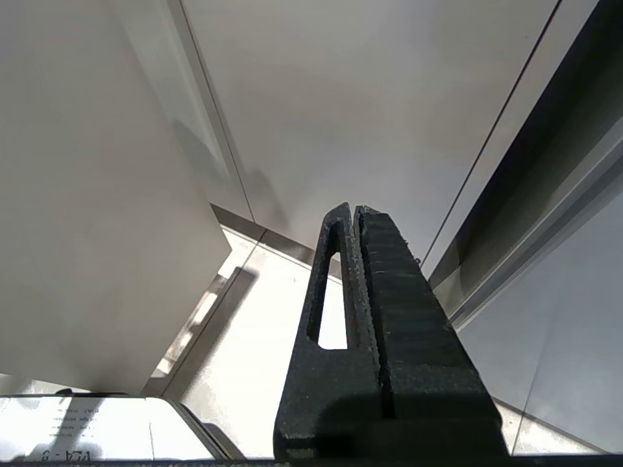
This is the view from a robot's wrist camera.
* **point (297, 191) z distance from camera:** 609 mm
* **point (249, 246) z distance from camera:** 915 mm
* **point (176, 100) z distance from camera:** 573 mm
